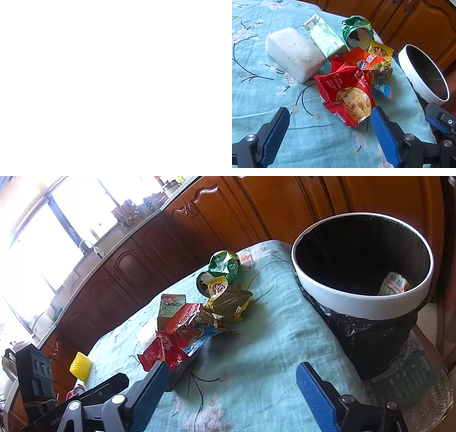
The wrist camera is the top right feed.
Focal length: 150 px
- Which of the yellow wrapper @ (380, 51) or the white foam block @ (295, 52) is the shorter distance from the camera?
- It's the white foam block.
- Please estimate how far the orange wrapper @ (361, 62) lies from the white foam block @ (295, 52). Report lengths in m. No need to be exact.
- Approximately 0.10 m.
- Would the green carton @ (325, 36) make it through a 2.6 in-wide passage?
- yes
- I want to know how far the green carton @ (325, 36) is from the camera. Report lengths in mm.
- Its depth is about 225 mm.
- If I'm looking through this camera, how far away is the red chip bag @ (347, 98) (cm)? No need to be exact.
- Looks like 19 cm.
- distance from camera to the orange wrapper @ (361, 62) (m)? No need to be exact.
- Roughly 0.23 m from the viewpoint.
